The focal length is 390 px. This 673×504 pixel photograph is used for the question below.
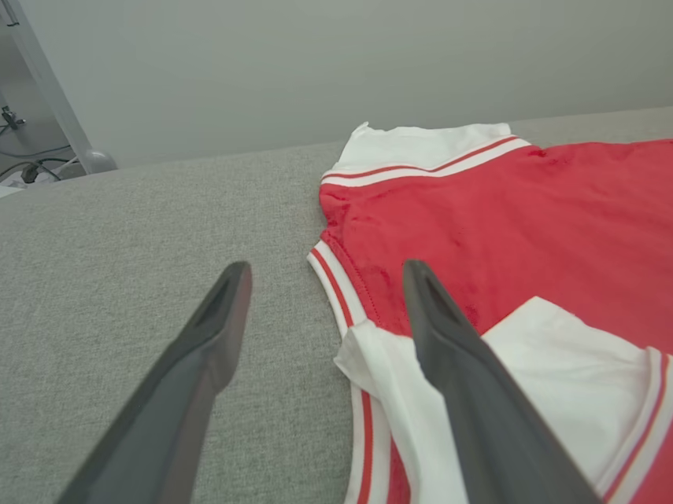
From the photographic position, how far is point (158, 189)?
0.27m

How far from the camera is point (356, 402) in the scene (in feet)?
0.54

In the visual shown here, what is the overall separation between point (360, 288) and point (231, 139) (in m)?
0.34

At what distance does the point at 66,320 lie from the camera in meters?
0.20

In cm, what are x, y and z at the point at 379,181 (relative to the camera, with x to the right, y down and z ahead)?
(2.8, -4.7, 25.5)

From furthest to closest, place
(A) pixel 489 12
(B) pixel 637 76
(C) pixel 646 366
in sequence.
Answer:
(B) pixel 637 76
(A) pixel 489 12
(C) pixel 646 366

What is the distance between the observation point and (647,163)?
275 mm

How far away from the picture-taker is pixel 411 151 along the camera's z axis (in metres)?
0.29

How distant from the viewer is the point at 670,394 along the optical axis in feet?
0.54

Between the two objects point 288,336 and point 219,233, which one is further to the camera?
point 219,233

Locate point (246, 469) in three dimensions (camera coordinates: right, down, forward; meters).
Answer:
(-0.035, 0.085, 0.147)

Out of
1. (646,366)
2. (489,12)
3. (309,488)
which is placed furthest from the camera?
(489,12)

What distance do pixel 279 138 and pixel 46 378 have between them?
0.37 metres

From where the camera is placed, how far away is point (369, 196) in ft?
0.79

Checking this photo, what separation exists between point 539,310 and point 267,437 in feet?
0.45

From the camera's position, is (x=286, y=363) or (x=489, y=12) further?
(x=489, y=12)

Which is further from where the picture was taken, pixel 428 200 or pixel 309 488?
pixel 428 200

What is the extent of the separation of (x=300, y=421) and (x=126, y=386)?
0.08 meters

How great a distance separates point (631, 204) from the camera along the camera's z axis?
246 mm

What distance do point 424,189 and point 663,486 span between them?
0.18 metres

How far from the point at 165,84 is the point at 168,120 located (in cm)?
4.2

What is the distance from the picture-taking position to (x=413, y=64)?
44.5cm

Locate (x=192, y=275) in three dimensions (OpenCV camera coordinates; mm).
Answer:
(-81, 13, 213)
